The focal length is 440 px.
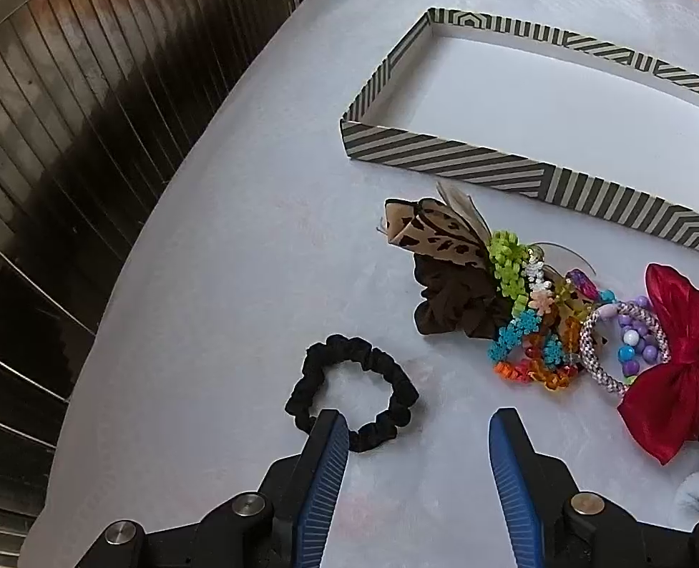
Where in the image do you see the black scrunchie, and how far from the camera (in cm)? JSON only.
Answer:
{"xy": [352, 390], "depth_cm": 23.5}

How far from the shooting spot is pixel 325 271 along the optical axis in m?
0.28

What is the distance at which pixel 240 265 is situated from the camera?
0.29 m

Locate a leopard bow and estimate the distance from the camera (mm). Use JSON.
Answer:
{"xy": [434, 232], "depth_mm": 199}

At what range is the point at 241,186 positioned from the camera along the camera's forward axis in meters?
0.33

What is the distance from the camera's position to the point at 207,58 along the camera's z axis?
19.91 inches

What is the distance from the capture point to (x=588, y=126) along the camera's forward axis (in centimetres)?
32.2

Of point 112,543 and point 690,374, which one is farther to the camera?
point 690,374

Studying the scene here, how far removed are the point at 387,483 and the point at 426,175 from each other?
0.21 meters

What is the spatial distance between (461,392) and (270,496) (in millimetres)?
163

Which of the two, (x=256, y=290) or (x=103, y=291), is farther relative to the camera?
(x=103, y=291)

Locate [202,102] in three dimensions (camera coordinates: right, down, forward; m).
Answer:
(-0.200, -0.237, 0.524)

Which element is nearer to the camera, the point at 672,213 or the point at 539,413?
the point at 539,413

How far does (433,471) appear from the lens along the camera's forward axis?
0.20 metres

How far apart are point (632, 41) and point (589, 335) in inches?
15.55

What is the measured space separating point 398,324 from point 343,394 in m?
0.05

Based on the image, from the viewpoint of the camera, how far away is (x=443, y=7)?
1.409 ft

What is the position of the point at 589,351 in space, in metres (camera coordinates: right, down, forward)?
(0.123, 0.034, 0.201)

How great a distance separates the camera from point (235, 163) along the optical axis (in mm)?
346
